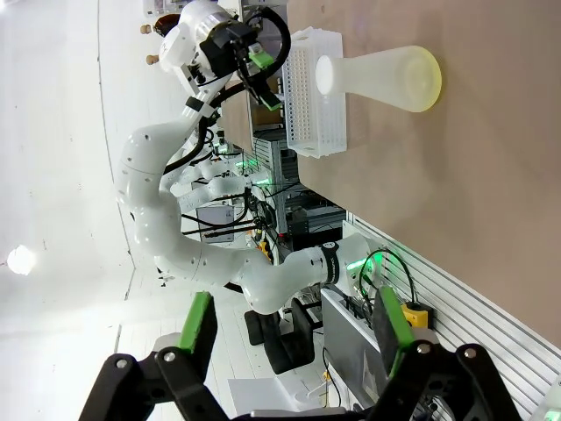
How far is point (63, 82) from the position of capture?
2817mm

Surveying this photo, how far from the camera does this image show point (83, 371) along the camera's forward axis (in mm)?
2206

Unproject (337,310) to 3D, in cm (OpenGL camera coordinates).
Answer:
(19.8, -33.3, -108.2)

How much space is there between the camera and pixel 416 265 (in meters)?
0.732

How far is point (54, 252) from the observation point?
3287mm

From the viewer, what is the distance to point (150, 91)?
10.547 ft

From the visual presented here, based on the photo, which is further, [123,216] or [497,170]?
[123,216]

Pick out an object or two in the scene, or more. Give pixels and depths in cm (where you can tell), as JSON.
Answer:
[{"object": "flask", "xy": [385, 77], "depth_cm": 37.2}, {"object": "basket", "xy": [312, 88]}]

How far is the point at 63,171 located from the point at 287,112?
345.7cm

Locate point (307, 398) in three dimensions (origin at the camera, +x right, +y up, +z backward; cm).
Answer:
(11.6, -83.2, -128.6)

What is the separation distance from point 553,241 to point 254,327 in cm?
261.6

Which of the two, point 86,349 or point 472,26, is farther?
point 86,349

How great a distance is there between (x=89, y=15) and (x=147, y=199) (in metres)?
3.618

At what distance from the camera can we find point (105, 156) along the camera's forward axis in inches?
127.76

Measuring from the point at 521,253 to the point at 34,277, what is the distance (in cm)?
467.0

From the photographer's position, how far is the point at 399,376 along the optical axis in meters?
0.089

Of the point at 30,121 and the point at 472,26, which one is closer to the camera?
the point at 472,26

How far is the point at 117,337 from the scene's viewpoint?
2.660 meters
